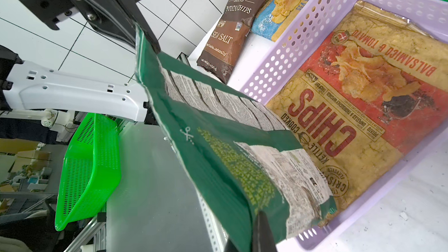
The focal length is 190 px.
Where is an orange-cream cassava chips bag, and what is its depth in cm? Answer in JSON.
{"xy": [383, 81], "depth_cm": 29.3}
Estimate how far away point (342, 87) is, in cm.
31.8
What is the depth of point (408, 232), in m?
0.234
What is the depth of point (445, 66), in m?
0.252
